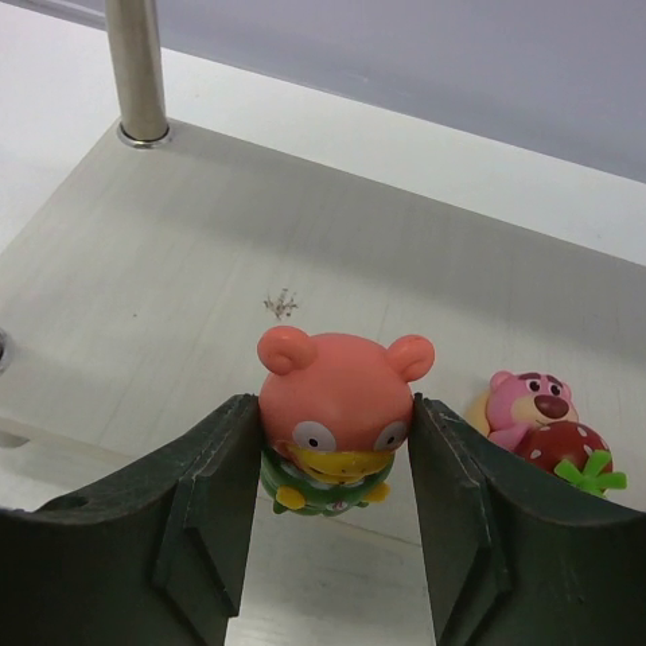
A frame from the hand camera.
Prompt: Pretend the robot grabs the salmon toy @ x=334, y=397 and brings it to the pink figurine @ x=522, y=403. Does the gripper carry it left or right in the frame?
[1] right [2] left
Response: [1] right

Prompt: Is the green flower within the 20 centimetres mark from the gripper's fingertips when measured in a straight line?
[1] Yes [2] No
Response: [1] Yes

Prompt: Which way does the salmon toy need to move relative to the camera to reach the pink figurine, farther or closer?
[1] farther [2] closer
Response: [1] farther

